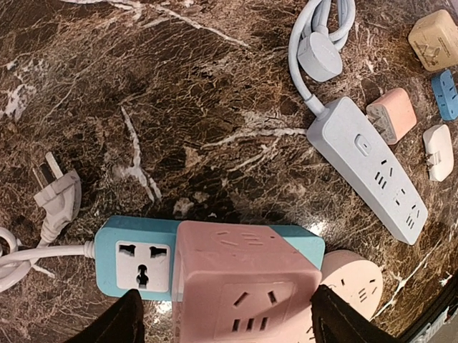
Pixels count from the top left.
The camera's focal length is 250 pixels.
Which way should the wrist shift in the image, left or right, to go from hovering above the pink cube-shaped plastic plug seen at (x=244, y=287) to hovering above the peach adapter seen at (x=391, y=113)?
right

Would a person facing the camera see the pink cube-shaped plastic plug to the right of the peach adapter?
yes

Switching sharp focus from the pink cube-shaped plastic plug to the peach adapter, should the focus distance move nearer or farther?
farther

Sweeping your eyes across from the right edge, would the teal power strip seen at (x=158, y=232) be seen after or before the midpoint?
after

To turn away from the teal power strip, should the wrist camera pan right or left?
right

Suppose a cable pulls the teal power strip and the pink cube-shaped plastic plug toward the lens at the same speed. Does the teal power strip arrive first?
no

